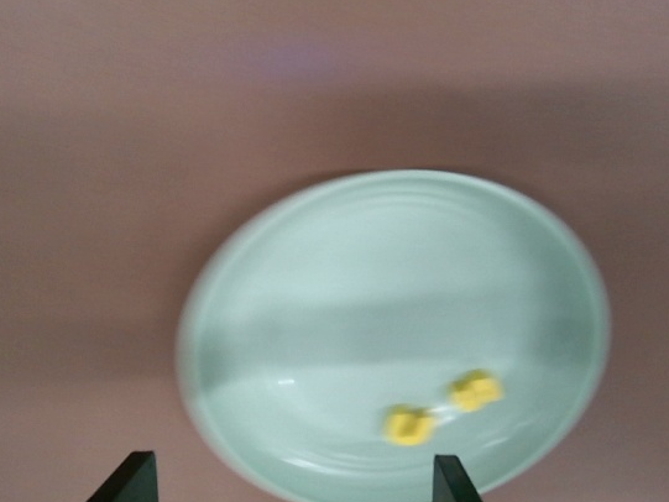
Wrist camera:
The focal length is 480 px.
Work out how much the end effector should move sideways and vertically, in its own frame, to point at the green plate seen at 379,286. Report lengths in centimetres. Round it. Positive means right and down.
[+3, -5]
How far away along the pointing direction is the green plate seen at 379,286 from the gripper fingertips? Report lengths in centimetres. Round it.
7
